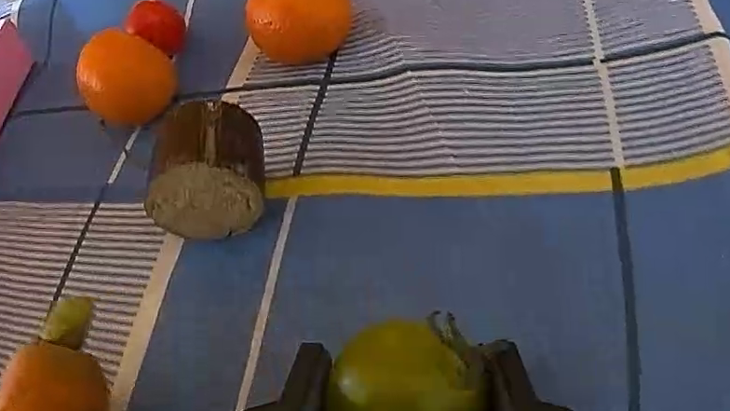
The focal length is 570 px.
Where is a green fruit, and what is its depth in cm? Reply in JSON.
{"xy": [405, 399], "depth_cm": 9.5}
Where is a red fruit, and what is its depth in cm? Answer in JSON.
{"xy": [151, 20], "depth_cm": 20.2}
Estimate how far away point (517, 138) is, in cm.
15.9
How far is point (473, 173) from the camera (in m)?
0.155
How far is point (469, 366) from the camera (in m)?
0.101
